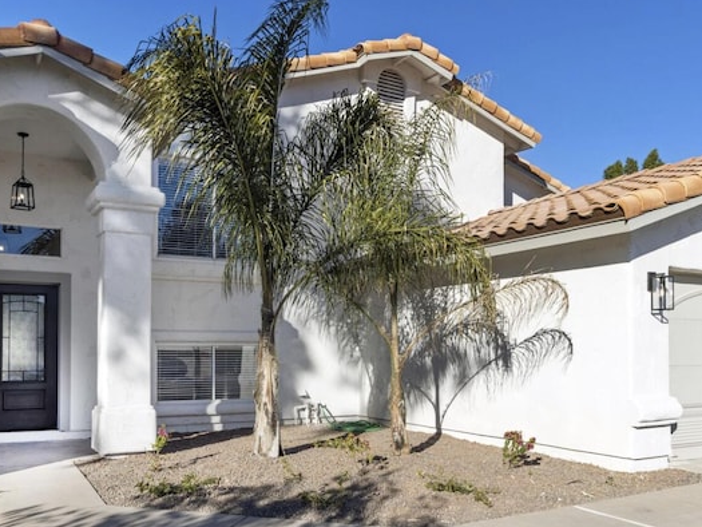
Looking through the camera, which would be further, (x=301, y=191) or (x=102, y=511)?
(x=301, y=191)

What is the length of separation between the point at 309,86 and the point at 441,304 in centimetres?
465

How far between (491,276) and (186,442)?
4831mm

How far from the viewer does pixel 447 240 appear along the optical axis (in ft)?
25.3

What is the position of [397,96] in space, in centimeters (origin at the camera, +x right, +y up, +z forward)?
(88, 314, 1281)

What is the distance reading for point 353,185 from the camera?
7.90 m

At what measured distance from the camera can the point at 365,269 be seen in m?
7.86

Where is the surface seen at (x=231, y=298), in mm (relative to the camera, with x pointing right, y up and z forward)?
(-1978, -589, 11159)

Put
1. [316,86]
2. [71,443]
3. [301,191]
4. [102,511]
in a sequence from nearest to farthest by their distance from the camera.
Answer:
[102,511] < [301,191] < [71,443] < [316,86]

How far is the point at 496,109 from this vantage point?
1333cm

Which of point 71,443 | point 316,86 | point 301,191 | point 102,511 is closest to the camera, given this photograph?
point 102,511

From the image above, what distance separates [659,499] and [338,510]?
3258mm

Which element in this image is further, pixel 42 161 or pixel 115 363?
pixel 42 161

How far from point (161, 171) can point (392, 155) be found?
4.47 metres

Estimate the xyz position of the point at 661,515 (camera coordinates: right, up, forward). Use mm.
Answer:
(2828, -2300, 6263)

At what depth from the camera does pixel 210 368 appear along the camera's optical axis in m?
11.0

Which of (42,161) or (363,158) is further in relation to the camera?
(42,161)

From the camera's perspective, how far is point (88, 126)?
8.48m

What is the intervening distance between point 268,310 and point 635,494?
442 centimetres

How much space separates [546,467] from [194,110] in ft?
18.7

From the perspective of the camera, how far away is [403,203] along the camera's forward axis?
314 inches

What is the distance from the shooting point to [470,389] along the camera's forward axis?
9.90 metres

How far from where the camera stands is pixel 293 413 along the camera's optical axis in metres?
11.3
